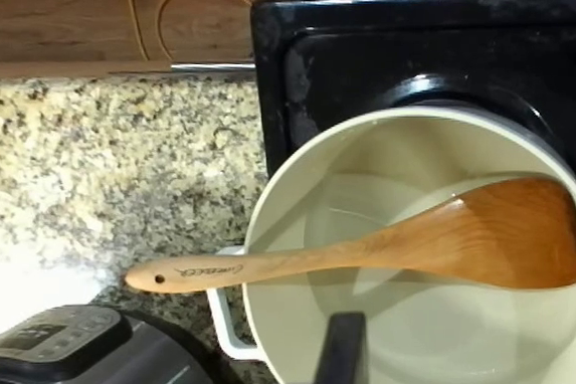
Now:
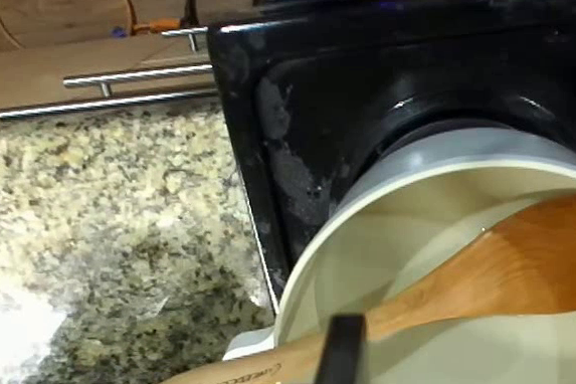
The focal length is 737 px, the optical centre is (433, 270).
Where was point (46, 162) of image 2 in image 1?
[127, 109]
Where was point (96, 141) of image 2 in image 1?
[166, 96]
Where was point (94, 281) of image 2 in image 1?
[148, 218]
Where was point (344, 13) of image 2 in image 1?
out of view
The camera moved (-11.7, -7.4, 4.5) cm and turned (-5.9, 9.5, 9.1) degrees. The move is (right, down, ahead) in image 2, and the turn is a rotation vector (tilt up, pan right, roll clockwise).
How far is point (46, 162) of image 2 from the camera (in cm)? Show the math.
Match in image 1: (127, 109)
Lens distortion: small
With the camera's turn undone = (127, 109) rotated by (5.9, -9.5, -9.1) degrees = (-71, 76)
Shift in x = -71 - 46 = -117 px
Pixels from centre = -71 - 433 = -504 px
Depth = (focal length * move right - pixels from centre * move ahead) / shift = (737 * (-11.7) - (-504) * 4.5) / (-117) = (-8622.9 - (-2268)) / (-117) = -6354.9 / (-117) = 54.3 cm
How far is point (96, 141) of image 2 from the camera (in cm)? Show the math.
Match in image 1: (166, 96)
Lens distortion: small
With the camera's turn undone = (166, 96) rotated by (5.9, -9.5, -9.1) degrees = (-27, 56)
Shift in x = -27 - 96 = -123 px
Pixels from centre = -27 - 433 = -460 px
Depth = (focal length * move right - pixels from centre * move ahead) / shift = (737 * (-11.7) - (-460) * 4.5) / (-123) = (-8622.9 - (-2070)) / (-123) = -6552.9 / (-123) = 53.3 cm
